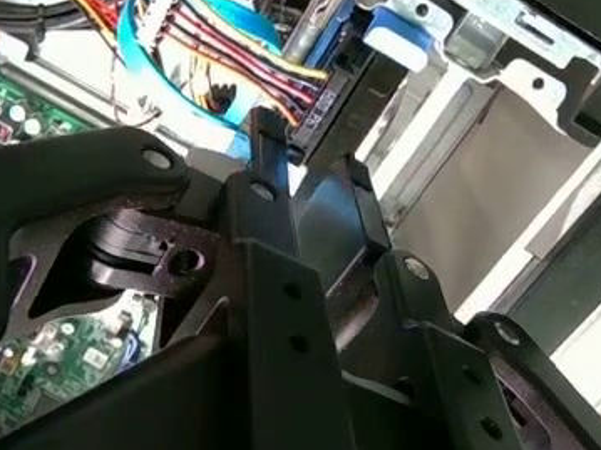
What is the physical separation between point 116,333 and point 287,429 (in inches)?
13.33

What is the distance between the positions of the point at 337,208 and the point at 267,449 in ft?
0.28

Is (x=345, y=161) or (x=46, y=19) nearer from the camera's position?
(x=345, y=161)

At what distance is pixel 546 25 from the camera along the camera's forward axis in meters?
0.16

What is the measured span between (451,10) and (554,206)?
2.31 inches

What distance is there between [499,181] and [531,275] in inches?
3.38

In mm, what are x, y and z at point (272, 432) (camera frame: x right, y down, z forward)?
(-3, 22, 70)

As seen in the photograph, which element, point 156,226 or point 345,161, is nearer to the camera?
point 156,226

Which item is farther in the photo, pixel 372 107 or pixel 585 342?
pixel 585 342

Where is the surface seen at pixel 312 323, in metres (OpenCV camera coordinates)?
(0.001, 0.013, 0.089)

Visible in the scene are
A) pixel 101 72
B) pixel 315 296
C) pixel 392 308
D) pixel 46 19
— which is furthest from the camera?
pixel 101 72

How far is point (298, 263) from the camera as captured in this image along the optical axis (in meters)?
0.10

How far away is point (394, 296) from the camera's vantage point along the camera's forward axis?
11.8 cm

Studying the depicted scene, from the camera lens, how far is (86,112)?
339mm

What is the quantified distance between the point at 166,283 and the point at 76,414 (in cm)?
4.7

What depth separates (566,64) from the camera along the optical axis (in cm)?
16.3

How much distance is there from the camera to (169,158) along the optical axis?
0.11 m

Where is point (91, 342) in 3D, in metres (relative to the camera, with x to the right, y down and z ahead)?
(-0.126, 0.071, 0.393)

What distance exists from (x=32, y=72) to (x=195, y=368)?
0.30 metres

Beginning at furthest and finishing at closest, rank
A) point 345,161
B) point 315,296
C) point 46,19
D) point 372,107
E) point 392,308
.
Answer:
point 46,19
point 372,107
point 345,161
point 392,308
point 315,296

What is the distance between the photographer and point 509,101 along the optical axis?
296mm

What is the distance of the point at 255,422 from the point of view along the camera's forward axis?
7.0 centimetres

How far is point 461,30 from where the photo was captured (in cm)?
17.9
